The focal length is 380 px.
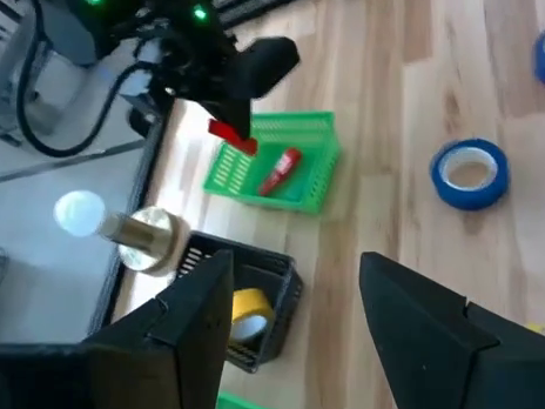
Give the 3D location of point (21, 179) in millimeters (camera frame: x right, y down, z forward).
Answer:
(-2158, -217, 3194)

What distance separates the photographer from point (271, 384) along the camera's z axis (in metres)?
0.380

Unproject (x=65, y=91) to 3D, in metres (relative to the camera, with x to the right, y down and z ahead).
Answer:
(-2.010, -1.098, 3.621)

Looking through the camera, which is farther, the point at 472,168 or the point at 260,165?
the point at 260,165

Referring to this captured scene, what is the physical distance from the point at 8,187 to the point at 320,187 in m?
3.691

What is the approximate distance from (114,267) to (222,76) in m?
0.383

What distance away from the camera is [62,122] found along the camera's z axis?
3401 millimetres

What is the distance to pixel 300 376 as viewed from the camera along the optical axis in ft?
1.209

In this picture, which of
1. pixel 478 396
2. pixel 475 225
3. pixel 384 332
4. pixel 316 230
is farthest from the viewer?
pixel 316 230

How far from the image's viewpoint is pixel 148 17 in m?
0.297

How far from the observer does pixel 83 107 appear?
331.8 centimetres

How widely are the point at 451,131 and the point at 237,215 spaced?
271mm

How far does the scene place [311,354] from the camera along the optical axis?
0.372 meters

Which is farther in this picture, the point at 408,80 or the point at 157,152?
the point at 157,152

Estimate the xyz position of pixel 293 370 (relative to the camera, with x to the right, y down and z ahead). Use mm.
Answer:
(20, 165, 376)

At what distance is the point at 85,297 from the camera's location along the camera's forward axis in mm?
2036

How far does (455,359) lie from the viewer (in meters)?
0.063

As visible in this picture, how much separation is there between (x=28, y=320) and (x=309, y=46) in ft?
7.946

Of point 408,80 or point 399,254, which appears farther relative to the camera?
point 408,80

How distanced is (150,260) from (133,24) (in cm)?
33.1

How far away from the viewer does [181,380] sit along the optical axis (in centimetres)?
6.1

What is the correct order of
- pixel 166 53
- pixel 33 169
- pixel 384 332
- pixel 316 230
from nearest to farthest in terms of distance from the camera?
pixel 384 332, pixel 166 53, pixel 316 230, pixel 33 169

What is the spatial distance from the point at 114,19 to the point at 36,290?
2.555 m
